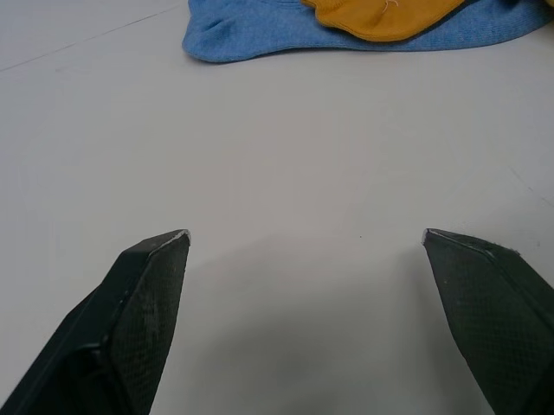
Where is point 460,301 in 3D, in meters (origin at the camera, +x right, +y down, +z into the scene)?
(0.044, 0.022, 0.081)

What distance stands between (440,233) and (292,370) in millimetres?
56

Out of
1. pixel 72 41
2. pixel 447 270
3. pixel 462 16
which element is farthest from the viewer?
pixel 72 41

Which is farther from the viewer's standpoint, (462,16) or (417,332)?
(462,16)

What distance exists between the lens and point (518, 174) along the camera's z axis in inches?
4.87

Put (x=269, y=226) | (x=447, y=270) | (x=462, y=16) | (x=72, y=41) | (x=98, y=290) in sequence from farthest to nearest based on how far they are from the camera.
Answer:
(x=72, y=41)
(x=462, y=16)
(x=269, y=226)
(x=447, y=270)
(x=98, y=290)

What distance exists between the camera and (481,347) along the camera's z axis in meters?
0.073

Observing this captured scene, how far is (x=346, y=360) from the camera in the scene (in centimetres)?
9.6

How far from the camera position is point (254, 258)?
12.1 centimetres

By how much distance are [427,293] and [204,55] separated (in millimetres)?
178

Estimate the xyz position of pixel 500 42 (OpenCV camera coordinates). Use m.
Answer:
(0.110, -0.081, 0.166)

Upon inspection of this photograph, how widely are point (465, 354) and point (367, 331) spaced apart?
2.8 cm

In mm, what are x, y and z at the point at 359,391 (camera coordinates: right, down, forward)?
(22, 49, 90)

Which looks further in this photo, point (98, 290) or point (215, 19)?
point (215, 19)

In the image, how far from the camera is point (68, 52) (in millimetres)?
269

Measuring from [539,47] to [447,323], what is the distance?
5.75 inches

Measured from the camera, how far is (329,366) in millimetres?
96

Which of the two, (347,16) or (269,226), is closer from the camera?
(269,226)

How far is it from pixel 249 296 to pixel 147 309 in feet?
0.158

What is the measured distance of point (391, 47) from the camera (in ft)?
0.587

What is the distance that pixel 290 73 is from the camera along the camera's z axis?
18.7cm

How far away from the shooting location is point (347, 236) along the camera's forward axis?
0.121 metres
